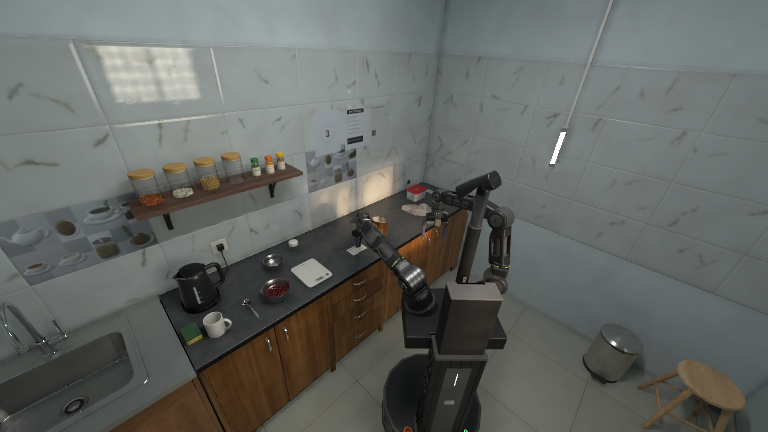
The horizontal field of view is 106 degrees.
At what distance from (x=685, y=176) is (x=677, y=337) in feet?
3.770

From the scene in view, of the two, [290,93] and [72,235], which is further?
[290,93]

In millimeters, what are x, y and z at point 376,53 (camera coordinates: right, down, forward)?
(-52, -1136, 2026)

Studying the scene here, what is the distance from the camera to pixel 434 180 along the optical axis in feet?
9.849

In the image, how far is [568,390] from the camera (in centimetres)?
208.8

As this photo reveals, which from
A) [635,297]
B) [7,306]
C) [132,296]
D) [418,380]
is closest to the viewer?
[7,306]

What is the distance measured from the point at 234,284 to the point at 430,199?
1779 millimetres

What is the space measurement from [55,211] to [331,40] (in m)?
1.568

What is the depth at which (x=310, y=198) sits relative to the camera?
2.093 metres

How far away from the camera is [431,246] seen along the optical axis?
8.281 feet

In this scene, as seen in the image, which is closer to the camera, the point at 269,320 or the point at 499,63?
the point at 269,320

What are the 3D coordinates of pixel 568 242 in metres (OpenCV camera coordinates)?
(1.466, 0.211, 2.302)

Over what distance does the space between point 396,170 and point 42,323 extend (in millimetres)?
2338

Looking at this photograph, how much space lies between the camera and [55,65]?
40.59 inches

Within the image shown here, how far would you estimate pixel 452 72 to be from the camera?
2.481m

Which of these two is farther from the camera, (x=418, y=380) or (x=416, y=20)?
(x=416, y=20)

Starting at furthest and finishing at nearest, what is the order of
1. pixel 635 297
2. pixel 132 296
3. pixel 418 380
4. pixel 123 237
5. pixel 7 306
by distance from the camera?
pixel 635 297, pixel 418 380, pixel 132 296, pixel 123 237, pixel 7 306

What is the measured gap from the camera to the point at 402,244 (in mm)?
2114

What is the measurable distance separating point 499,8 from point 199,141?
7.149 ft

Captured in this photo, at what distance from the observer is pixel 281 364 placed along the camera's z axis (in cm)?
166.2

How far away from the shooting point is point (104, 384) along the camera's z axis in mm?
1335

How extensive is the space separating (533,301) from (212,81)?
9.654 ft

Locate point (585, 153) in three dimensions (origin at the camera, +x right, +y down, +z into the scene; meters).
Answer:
(1.402, -0.435, 2.016)
